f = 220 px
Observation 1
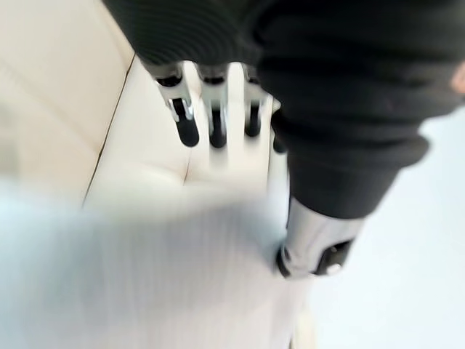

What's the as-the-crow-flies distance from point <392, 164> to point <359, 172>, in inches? Approx. 0.3 in
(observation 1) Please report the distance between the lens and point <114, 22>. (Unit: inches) Approx. 20.4 in
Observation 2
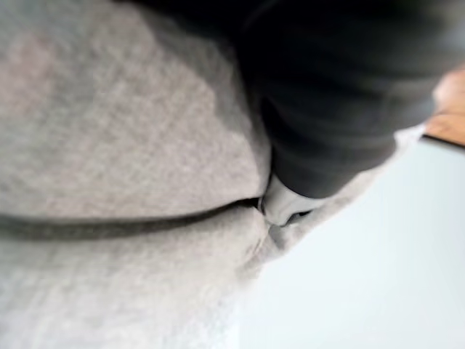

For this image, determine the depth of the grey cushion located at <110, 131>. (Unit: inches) Approx. 2.0 in
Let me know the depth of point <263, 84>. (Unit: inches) Approx. 2.4 in
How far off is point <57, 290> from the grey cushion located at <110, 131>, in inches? Approx. 1.9 in
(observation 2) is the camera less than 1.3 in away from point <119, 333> No
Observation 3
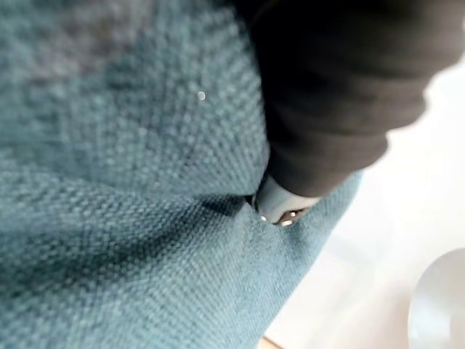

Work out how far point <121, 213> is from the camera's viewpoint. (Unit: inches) Approx. 2.7 in
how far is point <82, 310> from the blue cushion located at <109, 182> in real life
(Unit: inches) Approx. 1.5 in
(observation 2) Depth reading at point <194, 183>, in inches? Approx. 2.8 in
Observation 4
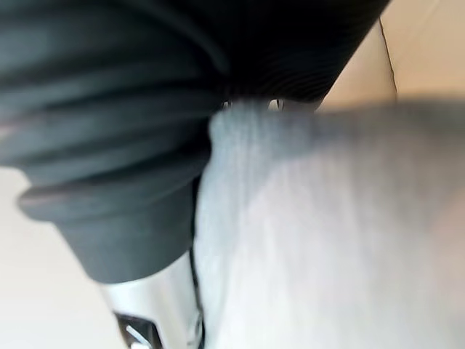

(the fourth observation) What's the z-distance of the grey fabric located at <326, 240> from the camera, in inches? Approx. 2.3 in
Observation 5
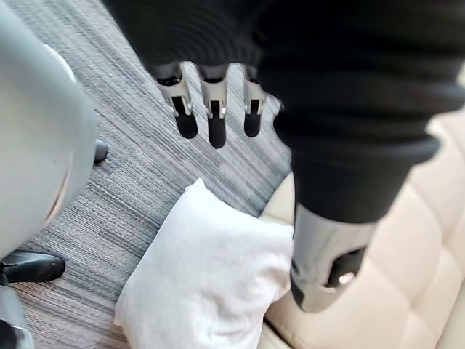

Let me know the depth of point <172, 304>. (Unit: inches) Approx. 15.7 in
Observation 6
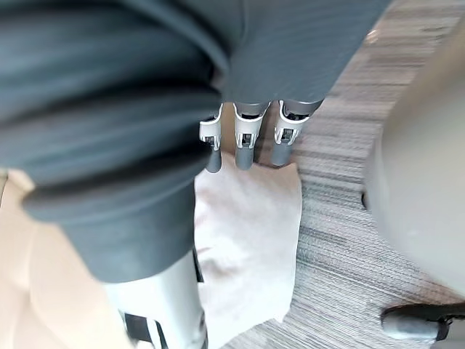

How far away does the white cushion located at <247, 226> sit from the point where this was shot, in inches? Approx. 15.5 in
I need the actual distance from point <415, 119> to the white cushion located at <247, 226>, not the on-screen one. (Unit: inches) Approx. 13.1 in
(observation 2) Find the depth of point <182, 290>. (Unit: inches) Approx. 3.3 in
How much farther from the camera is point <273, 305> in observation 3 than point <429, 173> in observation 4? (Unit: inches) 2.7 in
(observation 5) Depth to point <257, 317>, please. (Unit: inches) Approx. 13.7 in
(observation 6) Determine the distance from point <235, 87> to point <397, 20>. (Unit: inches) Approx. 27.3 in
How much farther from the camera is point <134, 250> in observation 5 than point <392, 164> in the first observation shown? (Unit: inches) 20.8 in
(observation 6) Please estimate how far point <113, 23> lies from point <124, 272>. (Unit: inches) Approx. 2.3 in
